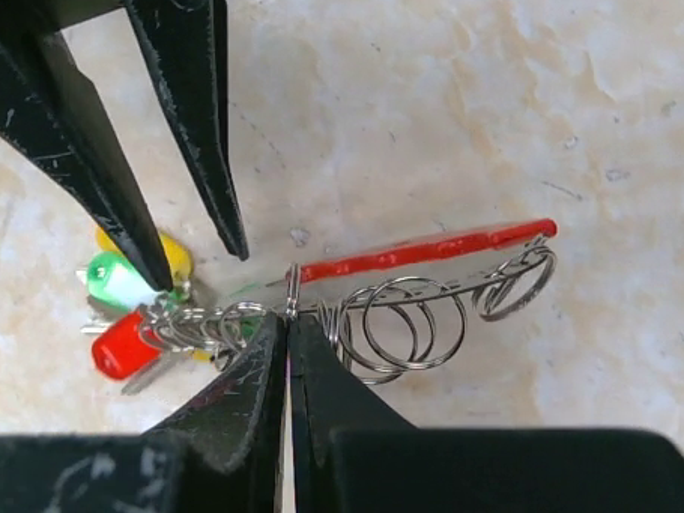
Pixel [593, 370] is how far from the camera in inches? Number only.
10.7
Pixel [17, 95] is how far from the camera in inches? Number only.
4.4
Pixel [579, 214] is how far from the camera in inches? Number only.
10.6
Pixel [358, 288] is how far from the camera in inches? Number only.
10.5
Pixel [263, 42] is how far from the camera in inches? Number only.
10.4
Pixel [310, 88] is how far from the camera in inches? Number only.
10.5
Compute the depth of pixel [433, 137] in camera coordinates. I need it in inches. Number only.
10.5
